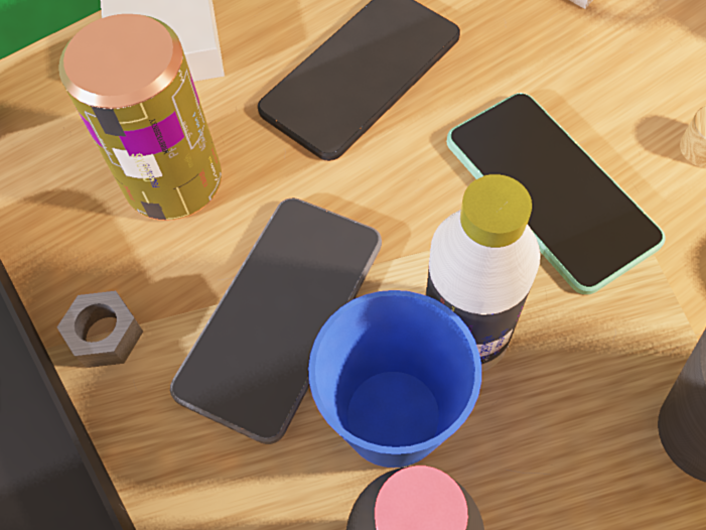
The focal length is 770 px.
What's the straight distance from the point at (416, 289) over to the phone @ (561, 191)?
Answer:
approx. 11.6 centimetres
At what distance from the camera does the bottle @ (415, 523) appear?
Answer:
approx. 24.7 centimetres
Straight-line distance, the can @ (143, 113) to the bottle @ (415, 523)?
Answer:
approx. 26.6 centimetres
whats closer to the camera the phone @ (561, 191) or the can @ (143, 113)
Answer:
the can
